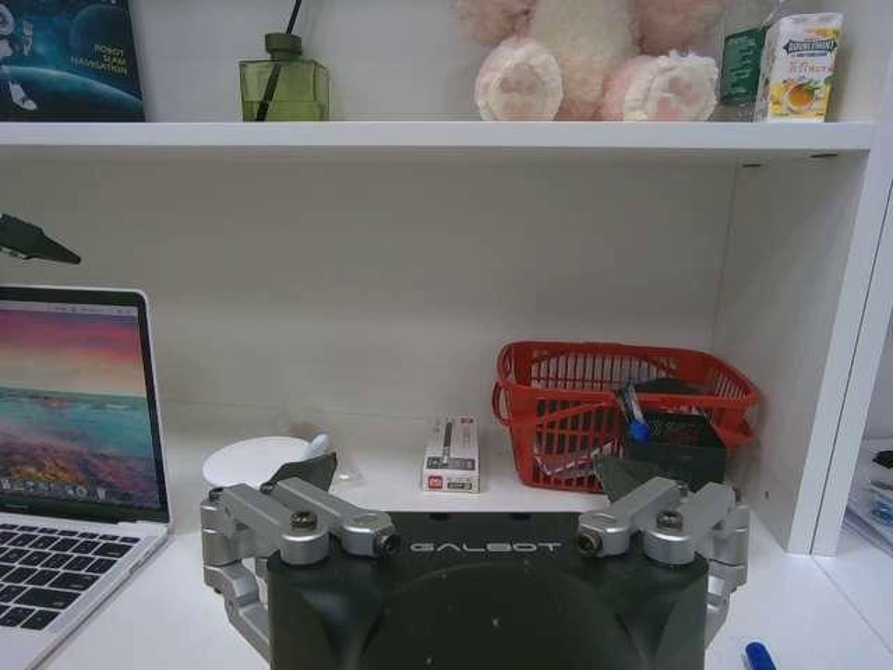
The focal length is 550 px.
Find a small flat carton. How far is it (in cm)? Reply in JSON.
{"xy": [449, 455], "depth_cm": 58.1}
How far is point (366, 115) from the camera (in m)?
0.643
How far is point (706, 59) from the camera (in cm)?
41.4
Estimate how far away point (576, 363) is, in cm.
67.5
